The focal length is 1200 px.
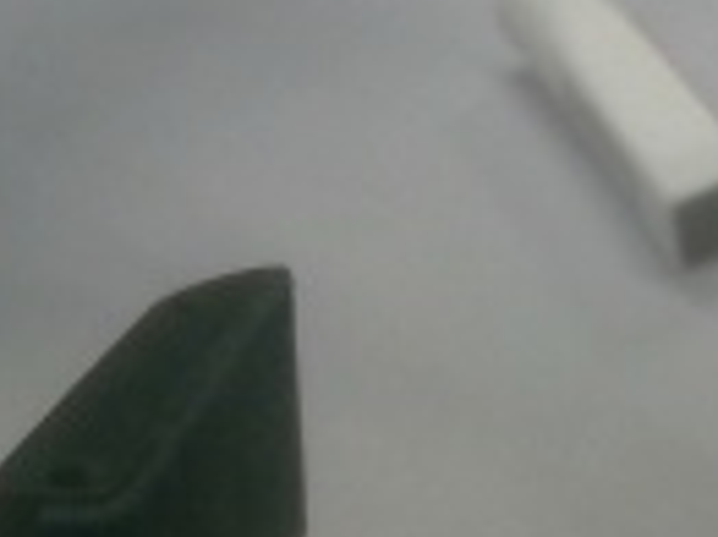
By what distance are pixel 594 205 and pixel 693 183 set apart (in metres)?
0.036

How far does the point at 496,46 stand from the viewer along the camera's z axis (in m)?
0.299

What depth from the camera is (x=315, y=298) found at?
251mm

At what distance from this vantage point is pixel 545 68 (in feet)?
0.861

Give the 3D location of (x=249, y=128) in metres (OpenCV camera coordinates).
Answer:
(-0.026, -0.035, 0.304)

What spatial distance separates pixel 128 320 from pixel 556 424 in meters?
0.101

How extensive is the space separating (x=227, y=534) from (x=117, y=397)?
1.2 centimetres

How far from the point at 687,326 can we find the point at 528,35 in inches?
3.33

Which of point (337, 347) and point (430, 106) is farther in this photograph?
point (430, 106)

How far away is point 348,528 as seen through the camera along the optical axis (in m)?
0.206

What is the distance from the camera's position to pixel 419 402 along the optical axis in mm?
221

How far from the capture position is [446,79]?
0.295 meters

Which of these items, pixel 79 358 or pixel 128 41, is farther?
pixel 128 41

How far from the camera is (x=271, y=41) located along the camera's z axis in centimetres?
33.3

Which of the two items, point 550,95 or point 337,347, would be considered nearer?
point 337,347

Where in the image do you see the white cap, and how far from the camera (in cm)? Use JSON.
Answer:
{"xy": [638, 106], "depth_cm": 22.8}

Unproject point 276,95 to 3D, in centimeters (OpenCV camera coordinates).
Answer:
(-2.0, -4.4, 31.2)

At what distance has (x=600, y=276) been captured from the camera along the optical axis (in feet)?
0.752
